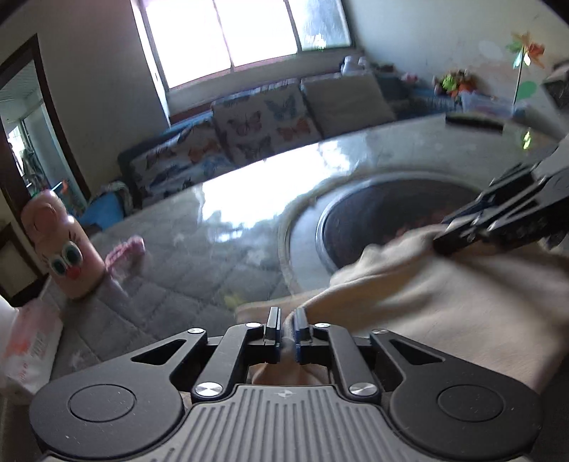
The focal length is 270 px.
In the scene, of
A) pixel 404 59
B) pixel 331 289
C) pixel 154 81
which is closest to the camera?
pixel 331 289

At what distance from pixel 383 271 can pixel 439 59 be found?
7.367 feet

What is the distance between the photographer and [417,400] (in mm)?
52

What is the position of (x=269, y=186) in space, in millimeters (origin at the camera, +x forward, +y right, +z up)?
(402, -29, 98)

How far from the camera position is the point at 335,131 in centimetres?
167.4

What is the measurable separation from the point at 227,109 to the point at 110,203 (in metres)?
0.920

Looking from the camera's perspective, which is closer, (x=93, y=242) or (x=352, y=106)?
(x=93, y=242)

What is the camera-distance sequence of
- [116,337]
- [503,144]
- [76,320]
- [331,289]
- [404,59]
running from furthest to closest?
[404,59] → [503,144] → [76,320] → [116,337] → [331,289]

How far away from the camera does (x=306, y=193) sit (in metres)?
0.355

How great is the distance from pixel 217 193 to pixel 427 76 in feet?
7.260

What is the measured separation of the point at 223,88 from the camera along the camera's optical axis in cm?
204.3

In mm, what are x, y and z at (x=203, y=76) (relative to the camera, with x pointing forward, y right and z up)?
(2005, -785, 1622)

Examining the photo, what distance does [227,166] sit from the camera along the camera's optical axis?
1.507 meters

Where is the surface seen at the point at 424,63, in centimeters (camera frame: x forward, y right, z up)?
(158.0, 114.0, 155.1)

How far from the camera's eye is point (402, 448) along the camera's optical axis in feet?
0.127

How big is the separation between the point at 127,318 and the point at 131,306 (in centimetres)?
1.8

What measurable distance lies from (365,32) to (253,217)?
9.376 feet

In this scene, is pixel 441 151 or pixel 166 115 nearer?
pixel 441 151

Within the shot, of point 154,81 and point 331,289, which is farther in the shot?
point 154,81

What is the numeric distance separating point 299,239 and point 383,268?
0.117 m

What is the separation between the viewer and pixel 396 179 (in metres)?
0.339

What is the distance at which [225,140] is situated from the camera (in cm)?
156.7

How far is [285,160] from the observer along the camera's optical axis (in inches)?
19.11
